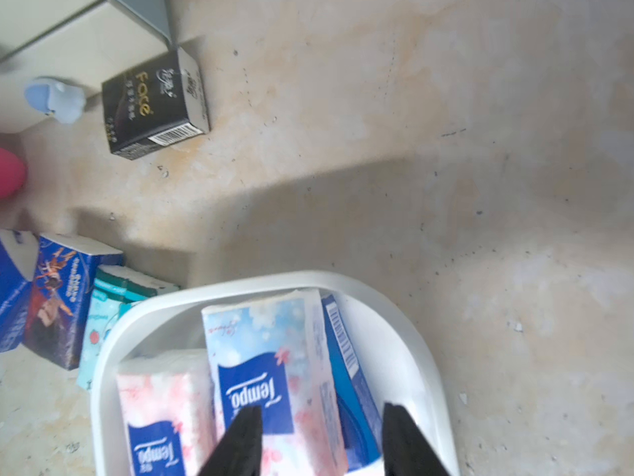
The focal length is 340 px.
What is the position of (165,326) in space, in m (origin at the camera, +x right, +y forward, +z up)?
(-0.074, 0.164, -0.041)

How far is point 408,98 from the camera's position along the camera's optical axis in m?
0.184

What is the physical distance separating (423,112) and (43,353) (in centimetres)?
27.6

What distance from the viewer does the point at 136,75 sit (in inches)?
8.14

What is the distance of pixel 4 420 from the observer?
27.4 centimetres

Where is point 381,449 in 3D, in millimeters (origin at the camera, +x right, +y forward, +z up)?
(30, 159, -92)

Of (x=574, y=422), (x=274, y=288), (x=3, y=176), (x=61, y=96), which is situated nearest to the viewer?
(x=274, y=288)

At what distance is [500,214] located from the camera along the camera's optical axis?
0.565 feet

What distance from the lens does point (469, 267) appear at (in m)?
0.176

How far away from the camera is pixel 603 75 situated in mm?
160

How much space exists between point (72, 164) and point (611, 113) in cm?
33.8

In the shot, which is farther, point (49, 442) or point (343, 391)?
point (49, 442)

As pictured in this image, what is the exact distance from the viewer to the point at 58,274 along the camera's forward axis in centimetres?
21.4

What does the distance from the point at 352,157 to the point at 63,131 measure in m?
0.230

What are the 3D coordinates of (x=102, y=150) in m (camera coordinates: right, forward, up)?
(-0.159, 0.245, 0.061)

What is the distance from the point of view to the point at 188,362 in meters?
0.150

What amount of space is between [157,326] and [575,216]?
0.204 meters

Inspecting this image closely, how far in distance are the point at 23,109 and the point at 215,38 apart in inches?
5.96

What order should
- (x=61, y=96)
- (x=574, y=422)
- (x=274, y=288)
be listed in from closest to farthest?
(x=274, y=288) < (x=574, y=422) < (x=61, y=96)

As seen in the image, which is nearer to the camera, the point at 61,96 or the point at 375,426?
the point at 375,426

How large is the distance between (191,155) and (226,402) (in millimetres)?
149

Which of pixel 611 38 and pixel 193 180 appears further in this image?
pixel 193 180

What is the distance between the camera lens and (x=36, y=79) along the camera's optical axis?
0.208 m
